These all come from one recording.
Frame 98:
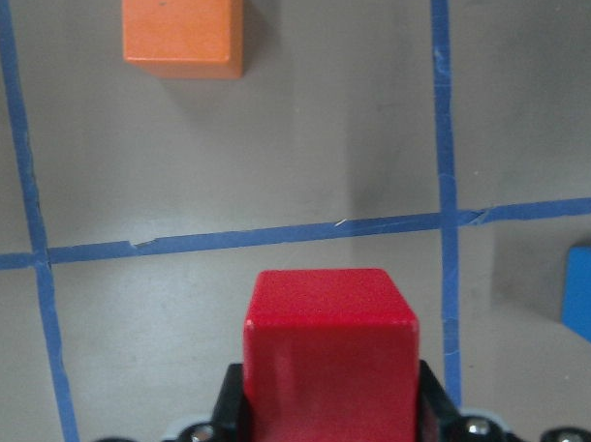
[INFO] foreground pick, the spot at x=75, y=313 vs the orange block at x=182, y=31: The orange block at x=182, y=31
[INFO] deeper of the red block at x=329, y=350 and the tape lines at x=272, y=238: The tape lines
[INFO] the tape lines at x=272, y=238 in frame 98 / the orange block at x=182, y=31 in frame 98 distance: 12.3 cm
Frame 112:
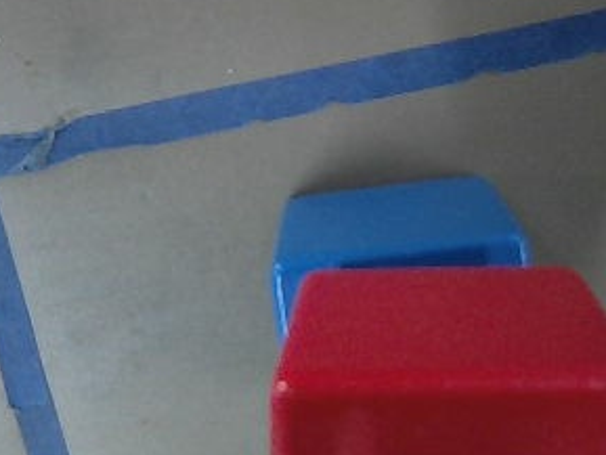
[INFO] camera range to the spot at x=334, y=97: 22.4 cm
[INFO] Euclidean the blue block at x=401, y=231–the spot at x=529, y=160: 4.9 cm
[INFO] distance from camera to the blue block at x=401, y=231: 19.4 cm
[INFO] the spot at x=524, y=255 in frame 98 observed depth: 26.9 cm
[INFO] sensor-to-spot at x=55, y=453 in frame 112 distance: 25.3 cm
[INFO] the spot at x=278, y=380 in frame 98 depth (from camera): 12.8 cm
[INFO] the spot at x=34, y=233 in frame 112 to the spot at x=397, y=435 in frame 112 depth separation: 10.9 cm
